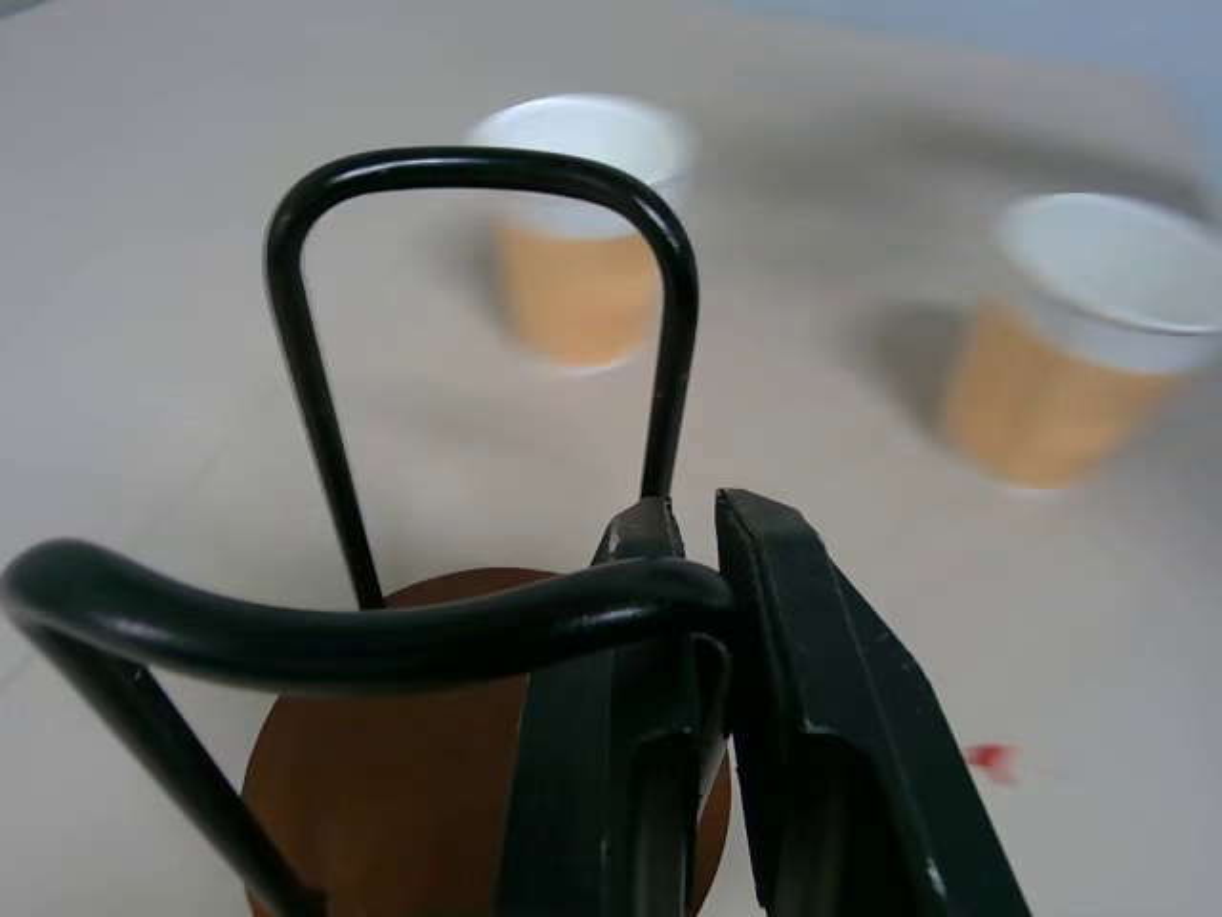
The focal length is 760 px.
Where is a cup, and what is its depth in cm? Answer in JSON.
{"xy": [1100, 314], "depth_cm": 21.6}
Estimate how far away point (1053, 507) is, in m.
0.270
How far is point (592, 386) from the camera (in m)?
0.301
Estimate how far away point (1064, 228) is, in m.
0.252
